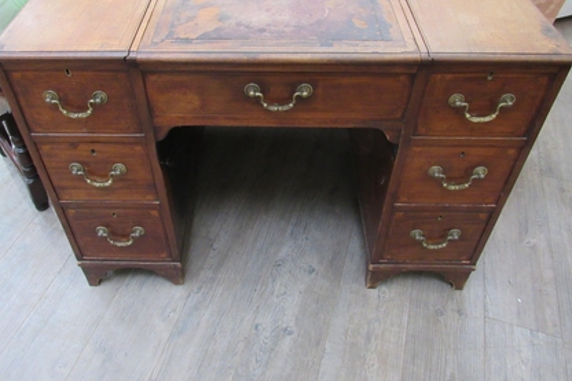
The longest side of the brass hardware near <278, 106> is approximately 0.127 m.
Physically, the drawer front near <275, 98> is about 0.518 m in length.
